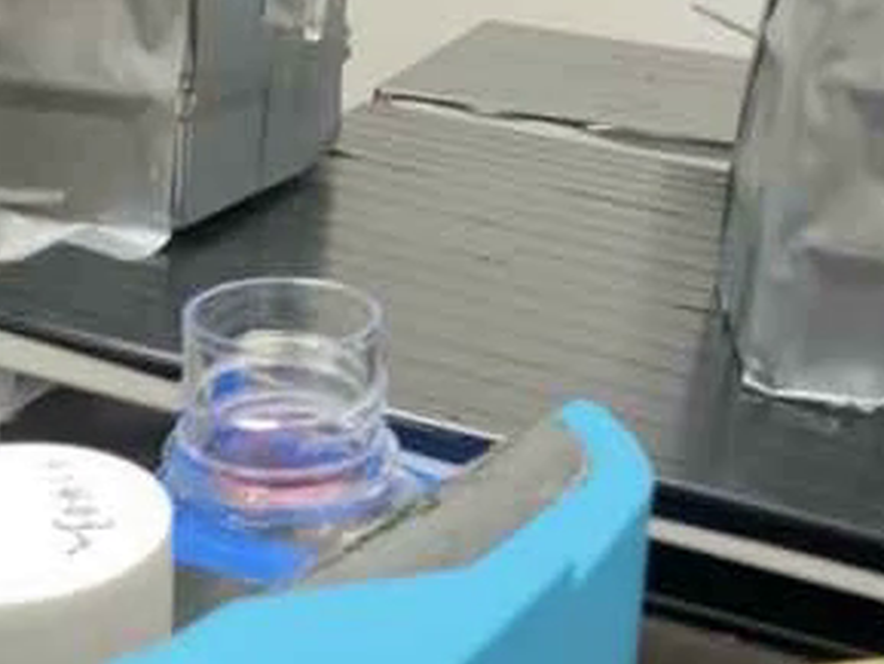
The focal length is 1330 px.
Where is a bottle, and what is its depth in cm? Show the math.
Pixel: (286, 384)
Edges: (167, 450), (386, 405)
Apparent size = √((386 - 167)² + (450 - 405)²) = 224 px
True size ≈ 3.8 cm
Depth = focal length × true size / apparent size = 1330 × 3.8 / 224 = 22.6 cm
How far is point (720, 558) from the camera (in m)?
0.264
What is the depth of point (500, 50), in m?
0.732
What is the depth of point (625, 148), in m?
0.545
